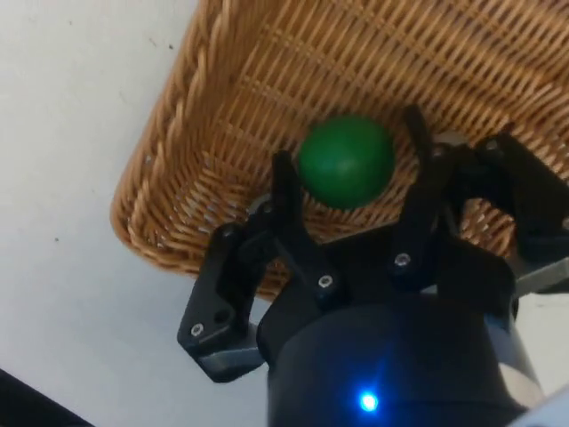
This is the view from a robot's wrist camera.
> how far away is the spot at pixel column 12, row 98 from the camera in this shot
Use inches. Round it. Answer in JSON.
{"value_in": 11}
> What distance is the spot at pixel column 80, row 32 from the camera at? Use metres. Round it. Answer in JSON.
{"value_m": 0.26}
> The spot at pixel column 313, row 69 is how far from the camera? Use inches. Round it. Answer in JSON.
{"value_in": 10}
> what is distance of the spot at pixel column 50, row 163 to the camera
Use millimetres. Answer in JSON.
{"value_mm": 323}
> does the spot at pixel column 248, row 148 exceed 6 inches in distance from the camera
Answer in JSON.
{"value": true}
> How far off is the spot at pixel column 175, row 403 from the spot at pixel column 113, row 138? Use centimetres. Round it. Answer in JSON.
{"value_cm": 32}
